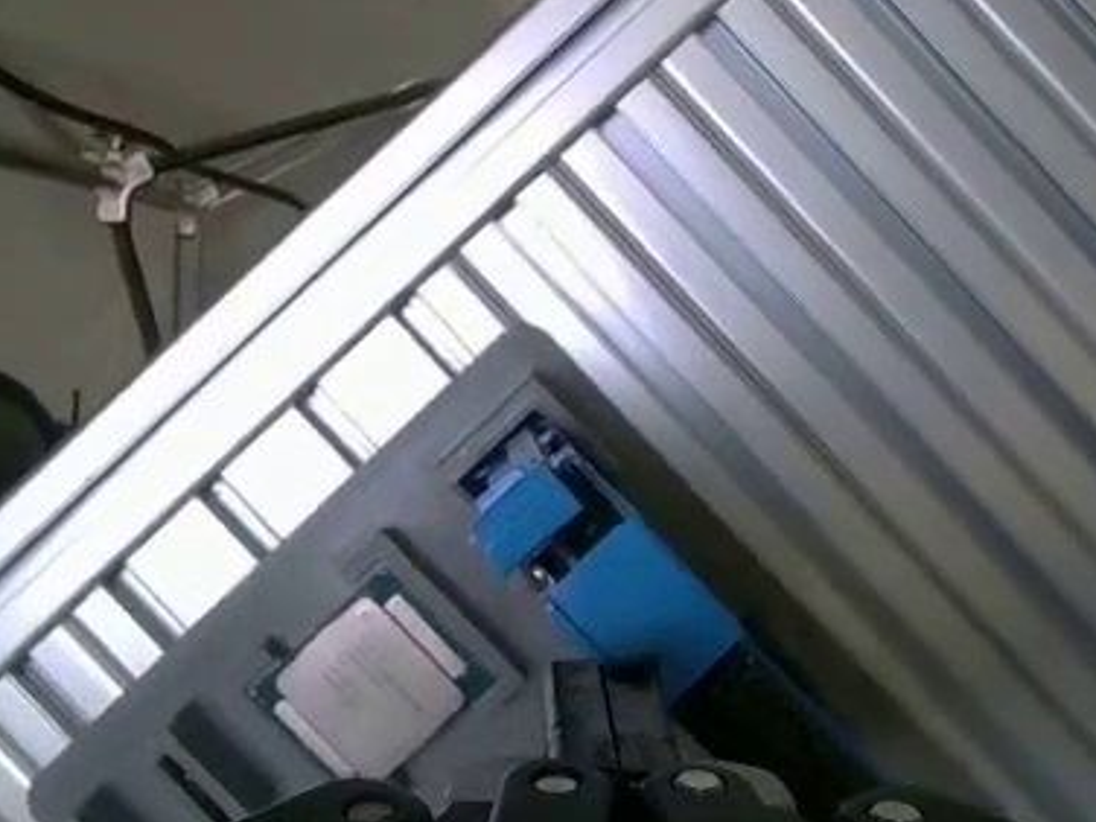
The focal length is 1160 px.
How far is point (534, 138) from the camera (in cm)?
34.5
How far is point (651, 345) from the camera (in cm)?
34.3
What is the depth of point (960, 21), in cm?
34.5
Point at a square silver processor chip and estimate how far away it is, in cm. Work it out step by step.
Location: (365, 689)
Edge pixels: (314, 635), (424, 744)
Apparent span = √((424 − 314)² + (744 − 635)²) = 155 px
Real span ≈ 4.4 cm
Depth = focal length × real span ÷ apparent span = 1160 × 4.4 ÷ 155 = 32.9 cm
